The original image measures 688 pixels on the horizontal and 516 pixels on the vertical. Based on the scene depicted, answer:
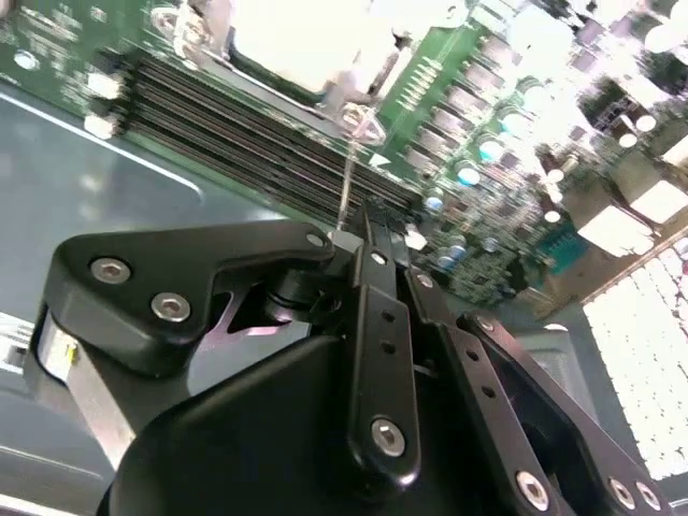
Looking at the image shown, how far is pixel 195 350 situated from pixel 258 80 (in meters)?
0.13

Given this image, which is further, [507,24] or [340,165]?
[340,165]

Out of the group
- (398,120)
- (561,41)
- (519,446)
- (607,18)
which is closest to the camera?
(519,446)

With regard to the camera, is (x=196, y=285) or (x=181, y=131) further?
(x=181, y=131)

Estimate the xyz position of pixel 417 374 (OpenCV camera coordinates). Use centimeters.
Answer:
(1.6, 2.5, 9.0)

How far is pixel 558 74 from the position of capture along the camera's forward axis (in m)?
0.16

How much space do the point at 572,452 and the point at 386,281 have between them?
0.177 feet

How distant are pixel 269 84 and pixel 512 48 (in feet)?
0.31

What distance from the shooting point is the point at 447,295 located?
0.24 meters

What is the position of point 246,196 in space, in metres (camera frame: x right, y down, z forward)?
(-0.048, -0.030, 0.216)

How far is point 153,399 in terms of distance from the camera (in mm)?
67

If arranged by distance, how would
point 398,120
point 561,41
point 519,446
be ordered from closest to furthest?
point 519,446, point 561,41, point 398,120

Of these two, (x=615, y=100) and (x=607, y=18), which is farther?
(x=615, y=100)

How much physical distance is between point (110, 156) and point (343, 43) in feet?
0.39

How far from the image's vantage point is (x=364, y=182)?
0.20m

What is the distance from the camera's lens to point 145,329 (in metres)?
0.07

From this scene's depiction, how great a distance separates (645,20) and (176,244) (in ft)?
0.56

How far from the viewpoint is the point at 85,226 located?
16.6 centimetres

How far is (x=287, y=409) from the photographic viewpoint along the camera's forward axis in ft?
0.22

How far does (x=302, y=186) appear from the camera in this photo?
0.681ft

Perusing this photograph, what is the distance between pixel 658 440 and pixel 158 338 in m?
0.16

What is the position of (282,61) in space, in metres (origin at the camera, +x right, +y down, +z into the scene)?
(-0.023, -0.074, 0.163)

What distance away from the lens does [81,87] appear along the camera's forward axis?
0.19 m
